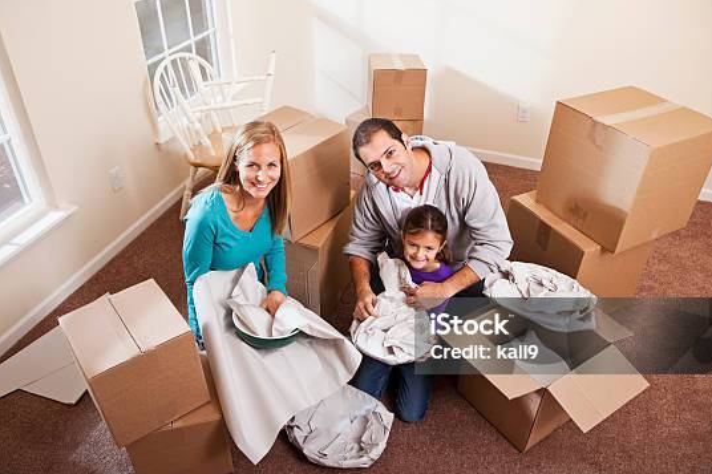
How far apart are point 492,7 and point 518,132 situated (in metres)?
0.73

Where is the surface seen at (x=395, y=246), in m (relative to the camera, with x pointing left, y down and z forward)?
(-0.14, 0.03, 2.14)

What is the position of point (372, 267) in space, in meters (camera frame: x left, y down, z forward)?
(-0.06, 0.11, 2.16)

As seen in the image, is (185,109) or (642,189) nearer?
(642,189)

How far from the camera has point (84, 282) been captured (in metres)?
2.61

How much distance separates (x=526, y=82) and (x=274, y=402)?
8.07 feet

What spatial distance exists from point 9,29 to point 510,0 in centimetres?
242

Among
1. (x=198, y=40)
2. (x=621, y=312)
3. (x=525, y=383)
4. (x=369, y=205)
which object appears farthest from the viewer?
(x=198, y=40)

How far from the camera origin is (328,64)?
3.76 metres

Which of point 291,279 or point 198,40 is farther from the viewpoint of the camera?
point 198,40

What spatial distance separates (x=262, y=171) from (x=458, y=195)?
69cm

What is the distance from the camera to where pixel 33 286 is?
2.34 metres

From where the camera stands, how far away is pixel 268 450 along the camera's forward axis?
5.89ft

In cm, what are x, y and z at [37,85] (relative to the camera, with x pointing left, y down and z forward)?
(123, -59, 222)

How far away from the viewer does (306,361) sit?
5.95 feet

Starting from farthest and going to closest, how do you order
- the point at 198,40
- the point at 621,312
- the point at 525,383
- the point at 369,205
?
the point at 198,40, the point at 621,312, the point at 369,205, the point at 525,383

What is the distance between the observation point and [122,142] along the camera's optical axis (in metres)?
2.73

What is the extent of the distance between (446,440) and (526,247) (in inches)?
35.3

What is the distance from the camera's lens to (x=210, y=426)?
1649 mm

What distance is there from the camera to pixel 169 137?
3006 mm

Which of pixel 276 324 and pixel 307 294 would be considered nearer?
pixel 276 324

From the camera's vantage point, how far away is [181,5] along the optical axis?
10.6 ft

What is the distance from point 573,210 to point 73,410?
6.48 feet
